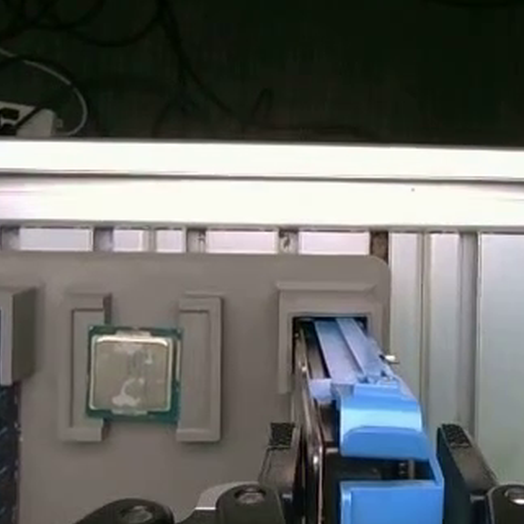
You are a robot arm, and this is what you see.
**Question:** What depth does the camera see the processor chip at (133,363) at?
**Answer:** 26 cm.

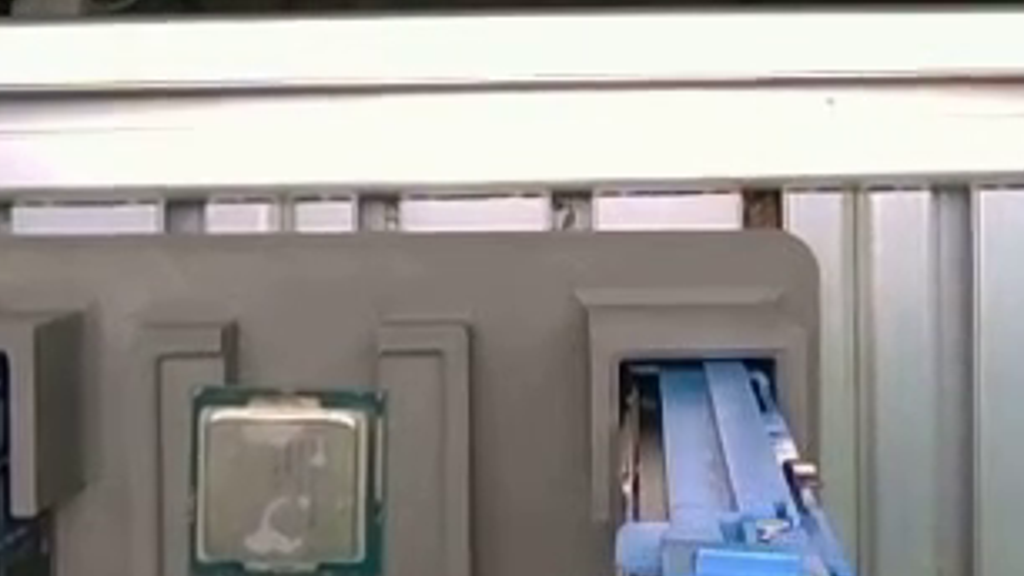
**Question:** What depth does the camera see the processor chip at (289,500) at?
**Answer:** 25 cm.

